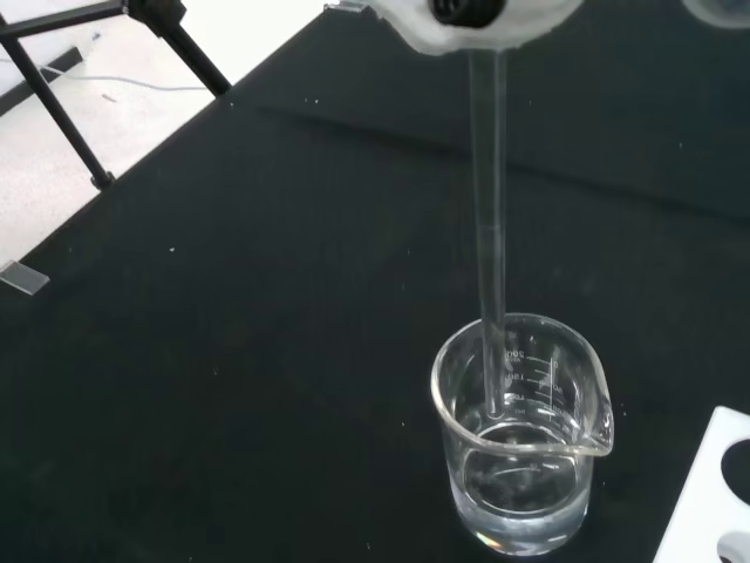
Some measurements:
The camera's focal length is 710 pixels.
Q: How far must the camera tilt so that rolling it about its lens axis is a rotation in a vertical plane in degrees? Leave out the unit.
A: 46
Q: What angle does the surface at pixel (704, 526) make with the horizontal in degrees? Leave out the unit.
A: 3
